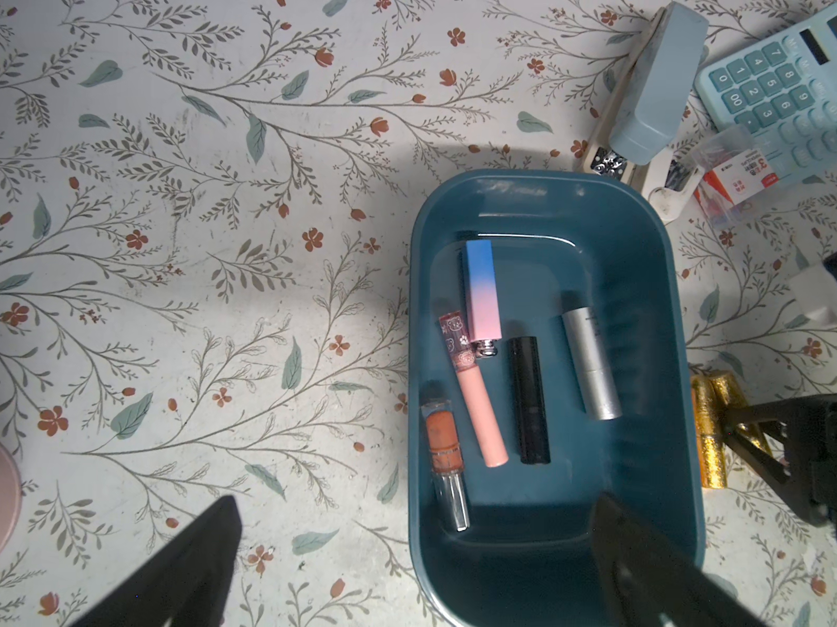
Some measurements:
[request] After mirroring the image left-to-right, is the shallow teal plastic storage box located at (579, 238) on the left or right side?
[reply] left
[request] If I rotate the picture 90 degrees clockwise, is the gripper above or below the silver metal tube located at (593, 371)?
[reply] above
